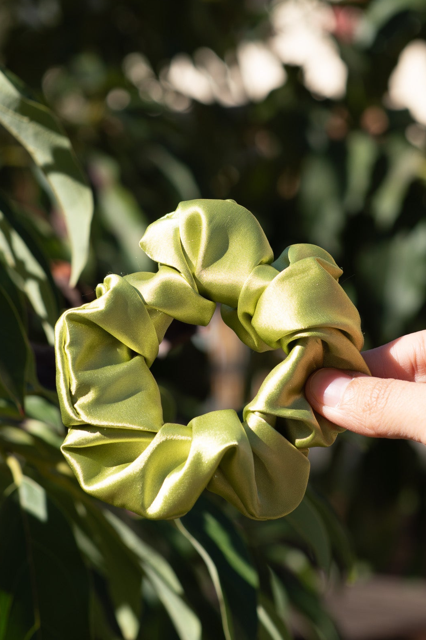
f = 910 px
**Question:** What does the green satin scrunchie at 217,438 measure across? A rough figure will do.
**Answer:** That'd be about 0.11 m.

